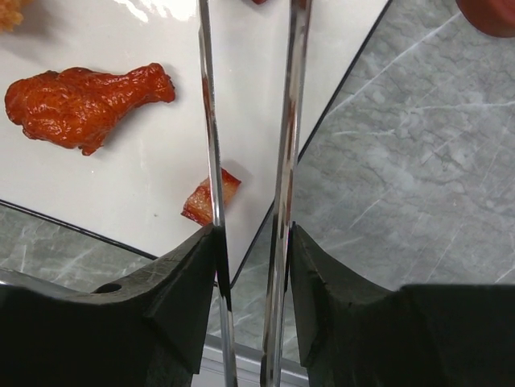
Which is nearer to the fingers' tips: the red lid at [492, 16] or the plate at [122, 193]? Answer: The plate is nearer.
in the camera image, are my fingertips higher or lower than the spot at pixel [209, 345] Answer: The fingertips are higher in the camera image.
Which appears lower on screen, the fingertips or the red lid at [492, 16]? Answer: In the image, the fingertips appear lower than the red lid at [492, 16].
